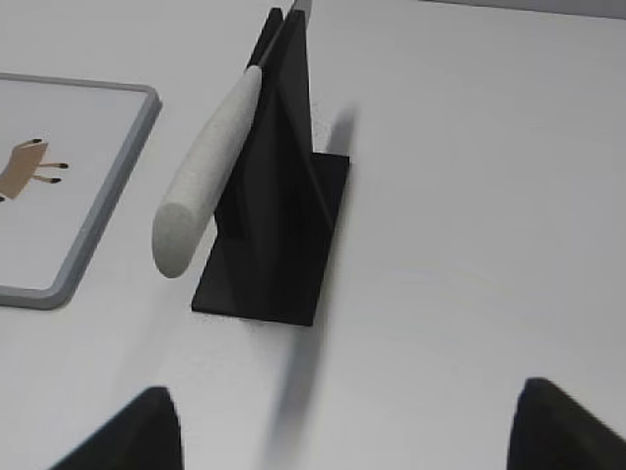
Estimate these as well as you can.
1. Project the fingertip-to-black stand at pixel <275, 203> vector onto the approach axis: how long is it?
Approx. 288mm.
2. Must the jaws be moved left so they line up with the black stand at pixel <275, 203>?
Yes.
